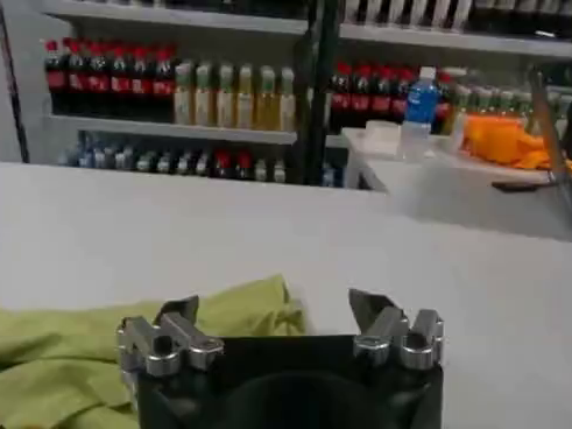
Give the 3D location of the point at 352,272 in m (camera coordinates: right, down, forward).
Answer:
(0.074, 0.065, 0.437)

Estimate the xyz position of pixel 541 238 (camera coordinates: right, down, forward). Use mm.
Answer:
(372, 35, 576)

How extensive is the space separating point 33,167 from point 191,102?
0.759m

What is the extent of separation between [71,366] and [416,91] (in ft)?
2.781

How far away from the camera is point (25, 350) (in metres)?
0.254

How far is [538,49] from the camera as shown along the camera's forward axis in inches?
53.22

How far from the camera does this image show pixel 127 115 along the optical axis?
4.366 feet

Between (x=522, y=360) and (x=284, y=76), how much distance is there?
46.32 inches

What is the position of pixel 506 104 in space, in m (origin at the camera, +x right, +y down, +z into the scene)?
(0.790, -0.395, 1.423)

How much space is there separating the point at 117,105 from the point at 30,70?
83.4 centimetres

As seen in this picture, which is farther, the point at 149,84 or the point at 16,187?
the point at 149,84

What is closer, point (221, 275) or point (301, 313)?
point (301, 313)

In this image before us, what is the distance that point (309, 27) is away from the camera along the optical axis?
4.133 feet

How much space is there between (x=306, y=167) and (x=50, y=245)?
0.991m

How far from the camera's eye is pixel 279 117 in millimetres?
1364

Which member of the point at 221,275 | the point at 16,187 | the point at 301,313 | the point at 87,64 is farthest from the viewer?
the point at 87,64

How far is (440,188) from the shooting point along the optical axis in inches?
29.66

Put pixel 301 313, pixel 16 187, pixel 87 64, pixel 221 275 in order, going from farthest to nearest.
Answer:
1. pixel 87 64
2. pixel 16 187
3. pixel 221 275
4. pixel 301 313

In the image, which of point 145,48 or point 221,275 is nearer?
point 221,275

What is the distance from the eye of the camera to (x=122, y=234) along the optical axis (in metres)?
0.461

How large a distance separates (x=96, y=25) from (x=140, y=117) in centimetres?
51.1

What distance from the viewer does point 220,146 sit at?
1.553 metres

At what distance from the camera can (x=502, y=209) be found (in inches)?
26.79
